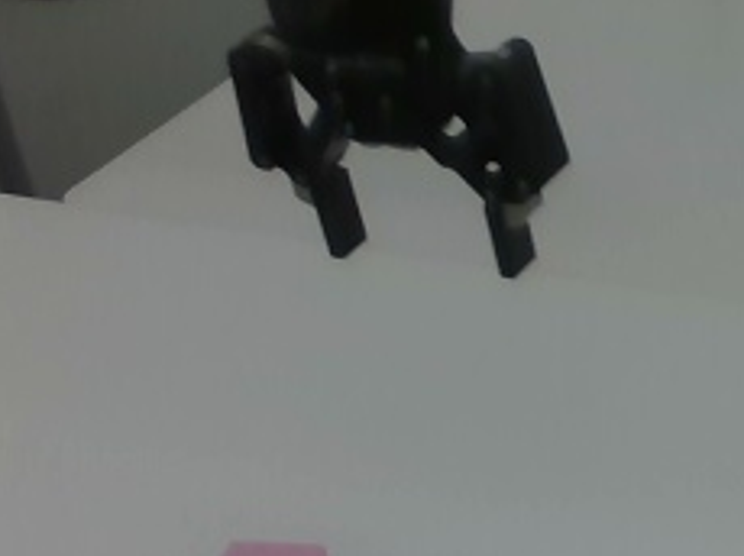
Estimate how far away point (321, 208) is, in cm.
87.4
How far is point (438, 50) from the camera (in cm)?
79.7
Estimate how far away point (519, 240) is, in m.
0.836
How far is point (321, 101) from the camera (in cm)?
82.5
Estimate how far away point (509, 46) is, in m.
0.794
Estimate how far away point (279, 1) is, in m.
0.781
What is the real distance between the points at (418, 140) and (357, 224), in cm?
9.3
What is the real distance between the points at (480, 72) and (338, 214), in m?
0.130
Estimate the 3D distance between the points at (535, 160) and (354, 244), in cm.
13.0
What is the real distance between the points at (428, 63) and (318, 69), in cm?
5.8
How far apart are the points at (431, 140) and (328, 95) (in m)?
0.050
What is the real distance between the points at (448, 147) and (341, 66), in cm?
5.8
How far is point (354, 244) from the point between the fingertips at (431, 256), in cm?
4.3
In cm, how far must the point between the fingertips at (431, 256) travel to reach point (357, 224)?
4.4
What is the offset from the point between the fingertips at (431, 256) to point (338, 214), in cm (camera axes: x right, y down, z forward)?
-4.3, -1.9, 0.7
